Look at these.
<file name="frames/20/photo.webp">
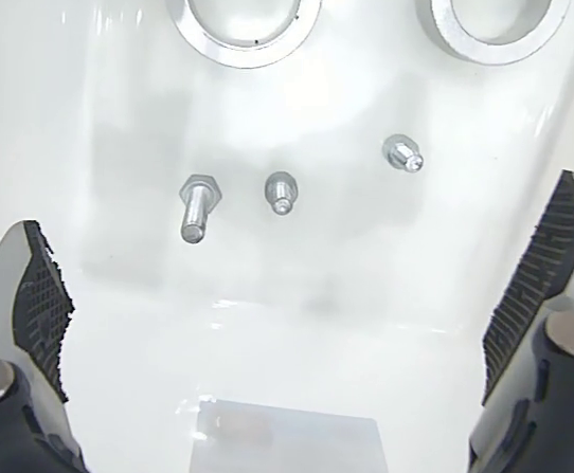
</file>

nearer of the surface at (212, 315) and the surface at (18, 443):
the surface at (18, 443)
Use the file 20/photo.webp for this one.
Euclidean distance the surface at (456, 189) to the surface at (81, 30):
15.1 cm
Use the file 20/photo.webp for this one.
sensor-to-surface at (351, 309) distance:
22.3 cm
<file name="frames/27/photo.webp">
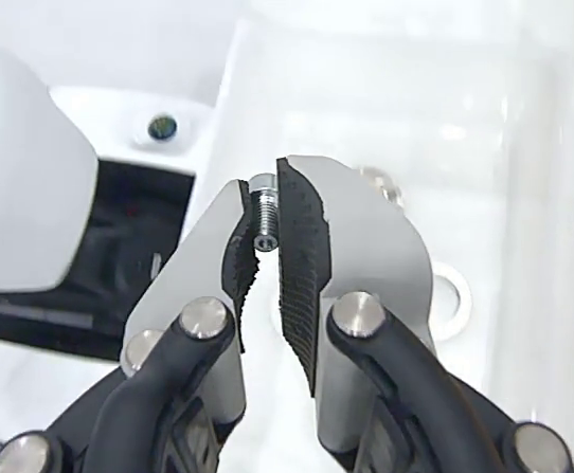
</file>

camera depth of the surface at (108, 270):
81.0 cm
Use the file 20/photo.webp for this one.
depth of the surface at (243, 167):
19.4 cm
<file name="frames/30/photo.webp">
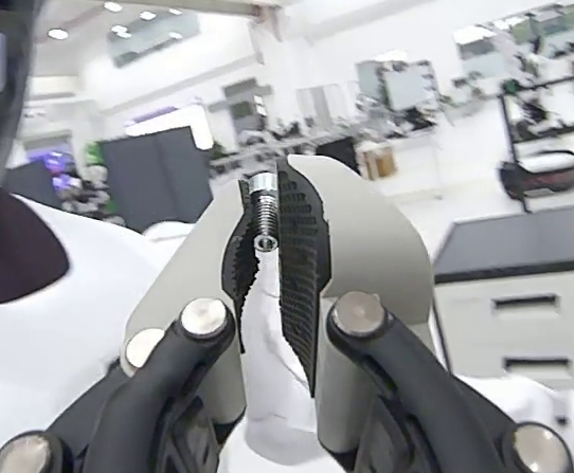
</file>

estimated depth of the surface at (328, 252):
9.9 cm
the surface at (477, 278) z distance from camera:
97.9 cm
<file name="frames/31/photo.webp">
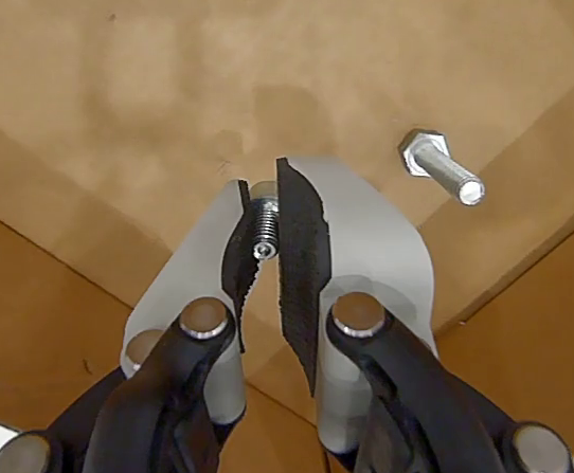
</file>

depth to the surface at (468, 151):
16.2 cm
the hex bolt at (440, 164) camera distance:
14.0 cm
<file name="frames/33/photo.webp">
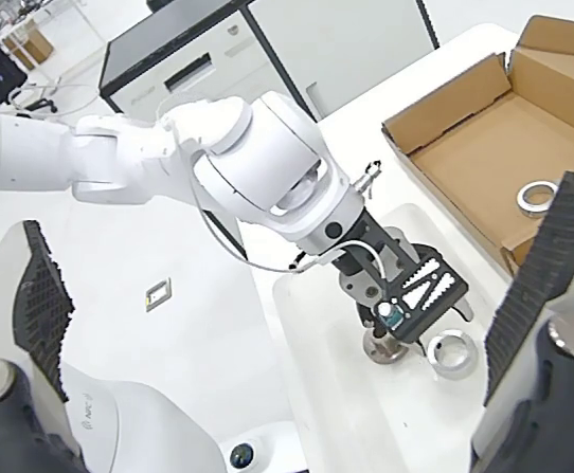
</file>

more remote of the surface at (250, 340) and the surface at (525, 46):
the surface at (250, 340)
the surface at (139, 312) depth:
213.7 cm
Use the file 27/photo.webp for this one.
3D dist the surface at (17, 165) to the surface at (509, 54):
37.2 cm
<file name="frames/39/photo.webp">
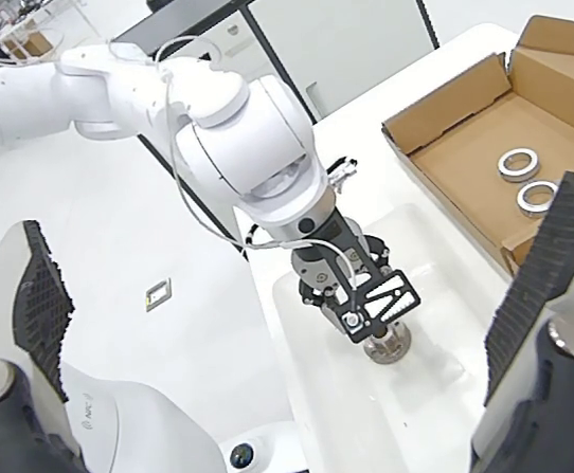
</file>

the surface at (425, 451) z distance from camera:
49.7 cm
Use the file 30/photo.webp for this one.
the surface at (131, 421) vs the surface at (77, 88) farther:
the surface at (77, 88)
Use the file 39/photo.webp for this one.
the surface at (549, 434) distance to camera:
6.8 cm
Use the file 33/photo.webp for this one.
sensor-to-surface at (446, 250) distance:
63.6 cm
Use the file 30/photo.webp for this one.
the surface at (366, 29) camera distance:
666.0 cm
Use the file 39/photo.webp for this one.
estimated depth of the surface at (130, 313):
216.1 cm
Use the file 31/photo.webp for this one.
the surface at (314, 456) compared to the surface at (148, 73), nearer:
the surface at (148, 73)
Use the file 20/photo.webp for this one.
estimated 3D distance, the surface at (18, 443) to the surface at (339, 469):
10.8 cm
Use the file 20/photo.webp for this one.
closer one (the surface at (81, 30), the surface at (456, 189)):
the surface at (81, 30)
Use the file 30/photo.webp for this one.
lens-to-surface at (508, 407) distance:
54.1 cm
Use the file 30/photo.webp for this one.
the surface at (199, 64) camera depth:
696.0 cm
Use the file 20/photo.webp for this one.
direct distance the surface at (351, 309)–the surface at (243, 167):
7.8 cm
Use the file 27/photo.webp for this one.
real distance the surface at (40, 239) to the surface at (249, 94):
20.0 cm
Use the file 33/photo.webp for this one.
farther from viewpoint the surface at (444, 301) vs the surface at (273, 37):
the surface at (273, 37)
